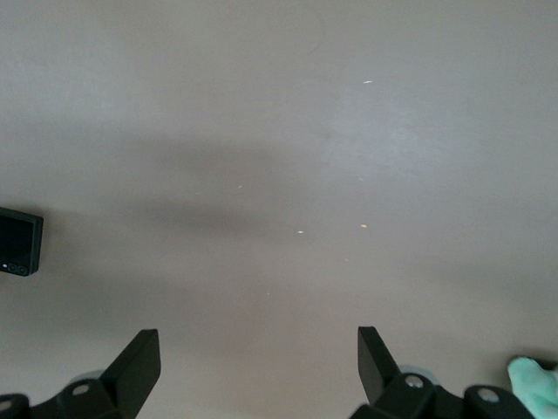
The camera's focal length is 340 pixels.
The approach-axis offset between the TCP and the phone is 27.6 centimeters.
To reach the phone, the hand has to go left.
